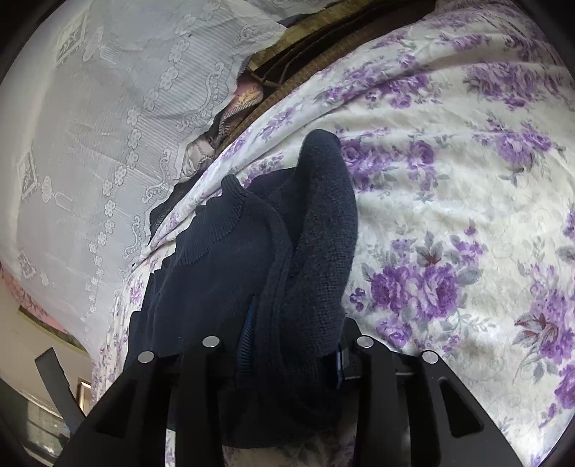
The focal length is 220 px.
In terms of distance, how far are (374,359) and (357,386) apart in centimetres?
1.2

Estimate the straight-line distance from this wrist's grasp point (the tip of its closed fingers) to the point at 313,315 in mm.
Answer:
49

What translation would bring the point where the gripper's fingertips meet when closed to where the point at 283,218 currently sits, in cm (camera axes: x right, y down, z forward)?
(-0.4, -5.3, 0.8)

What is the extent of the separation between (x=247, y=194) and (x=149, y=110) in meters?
0.406

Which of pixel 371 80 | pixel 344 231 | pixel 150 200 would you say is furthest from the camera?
pixel 150 200

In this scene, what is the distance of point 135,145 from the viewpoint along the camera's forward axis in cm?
38.7

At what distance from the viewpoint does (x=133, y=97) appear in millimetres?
304

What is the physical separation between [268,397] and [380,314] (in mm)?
57

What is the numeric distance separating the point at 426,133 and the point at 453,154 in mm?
25

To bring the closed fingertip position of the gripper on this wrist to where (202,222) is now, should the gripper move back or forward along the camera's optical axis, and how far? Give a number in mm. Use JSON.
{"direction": "forward", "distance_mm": 65}

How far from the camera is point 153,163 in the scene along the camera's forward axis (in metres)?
0.429

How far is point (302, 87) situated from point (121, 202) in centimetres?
54.1

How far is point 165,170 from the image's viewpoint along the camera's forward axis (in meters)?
0.448

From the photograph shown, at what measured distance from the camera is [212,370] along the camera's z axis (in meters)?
0.065

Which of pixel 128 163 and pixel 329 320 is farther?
pixel 128 163

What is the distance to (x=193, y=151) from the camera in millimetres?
435

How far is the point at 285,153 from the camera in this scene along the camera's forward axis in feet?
0.589

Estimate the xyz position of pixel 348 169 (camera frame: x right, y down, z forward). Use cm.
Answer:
(3.9, -5.0, 13.6)

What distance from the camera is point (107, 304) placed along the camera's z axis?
0.631m

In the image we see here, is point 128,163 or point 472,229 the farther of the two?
point 128,163

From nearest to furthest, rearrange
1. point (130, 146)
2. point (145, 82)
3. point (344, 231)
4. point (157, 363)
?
point (157, 363)
point (344, 231)
point (145, 82)
point (130, 146)

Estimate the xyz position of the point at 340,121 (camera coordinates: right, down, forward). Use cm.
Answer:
(4.0, -9.5, 14.9)

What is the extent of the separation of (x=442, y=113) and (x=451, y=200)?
0.067 metres

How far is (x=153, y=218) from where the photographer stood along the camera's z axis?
0.524 m

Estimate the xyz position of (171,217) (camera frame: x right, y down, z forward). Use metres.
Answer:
(-0.193, -0.045, 0.324)

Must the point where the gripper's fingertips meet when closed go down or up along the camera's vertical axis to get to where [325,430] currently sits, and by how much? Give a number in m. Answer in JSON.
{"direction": "down", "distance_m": 0.041}
